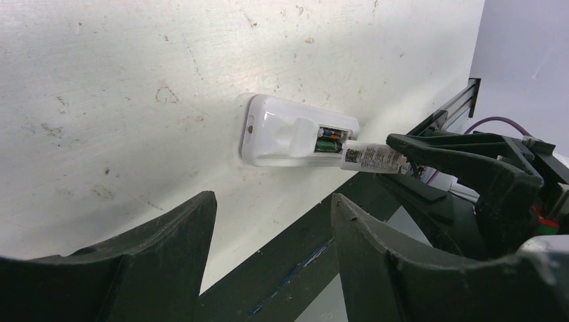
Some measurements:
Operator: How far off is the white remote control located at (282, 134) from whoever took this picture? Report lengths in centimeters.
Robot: 20.0
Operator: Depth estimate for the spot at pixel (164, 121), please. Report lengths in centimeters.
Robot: 15.7
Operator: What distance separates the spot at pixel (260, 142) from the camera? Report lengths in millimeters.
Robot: 193
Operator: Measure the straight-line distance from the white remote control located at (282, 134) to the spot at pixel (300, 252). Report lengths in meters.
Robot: 0.150
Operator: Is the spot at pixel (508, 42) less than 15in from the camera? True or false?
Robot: False.
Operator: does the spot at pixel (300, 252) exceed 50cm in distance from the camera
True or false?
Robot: False.
